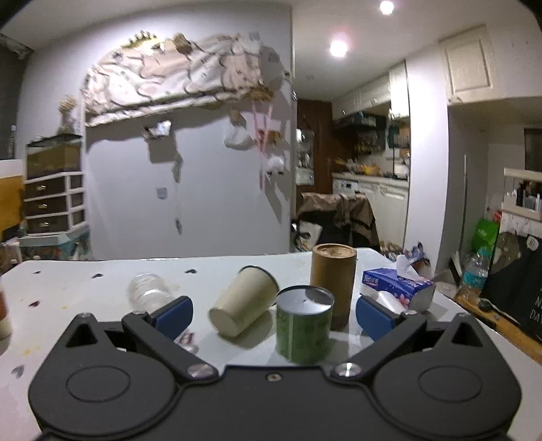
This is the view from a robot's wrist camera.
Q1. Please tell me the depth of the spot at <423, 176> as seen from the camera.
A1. 1.59m

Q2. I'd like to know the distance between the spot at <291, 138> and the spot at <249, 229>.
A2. 0.50m

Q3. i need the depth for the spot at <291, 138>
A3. 1.19m

